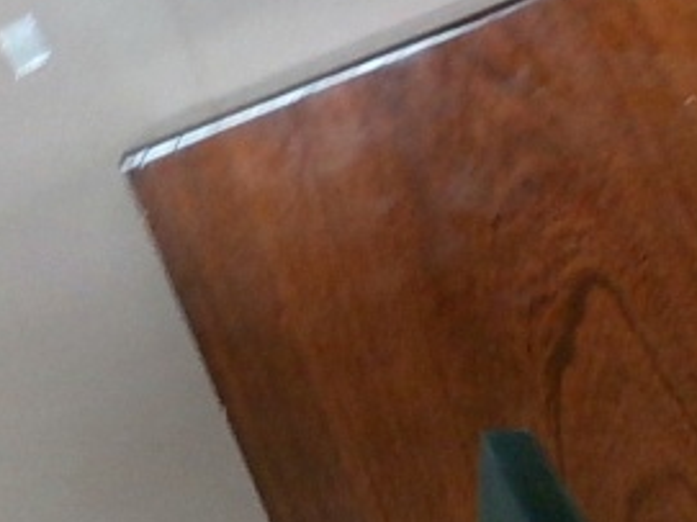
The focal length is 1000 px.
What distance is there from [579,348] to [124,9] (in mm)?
326

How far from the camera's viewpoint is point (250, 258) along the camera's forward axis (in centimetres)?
40.3

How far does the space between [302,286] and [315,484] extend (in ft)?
0.272

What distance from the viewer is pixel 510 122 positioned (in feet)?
1.329

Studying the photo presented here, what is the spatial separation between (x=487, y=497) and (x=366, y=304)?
0.255 m

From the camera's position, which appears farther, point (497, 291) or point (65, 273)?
point (65, 273)

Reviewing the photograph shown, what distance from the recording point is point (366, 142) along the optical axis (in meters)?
0.400

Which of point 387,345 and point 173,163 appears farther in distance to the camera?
point 387,345

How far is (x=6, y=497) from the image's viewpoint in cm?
62.6

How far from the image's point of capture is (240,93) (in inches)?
23.39

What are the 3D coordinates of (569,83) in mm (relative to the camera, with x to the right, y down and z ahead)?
(86, -71, 405)

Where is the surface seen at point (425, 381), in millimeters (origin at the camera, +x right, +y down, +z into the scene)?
(30, 48, 422)

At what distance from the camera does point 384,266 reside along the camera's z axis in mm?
411

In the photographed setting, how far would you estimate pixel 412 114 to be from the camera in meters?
0.400

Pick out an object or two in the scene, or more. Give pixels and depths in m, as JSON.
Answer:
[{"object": "box", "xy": [572, 356], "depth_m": 0.427}]

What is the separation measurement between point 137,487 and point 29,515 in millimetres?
71

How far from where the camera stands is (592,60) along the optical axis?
1.326 ft

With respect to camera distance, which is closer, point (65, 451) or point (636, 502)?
point (636, 502)
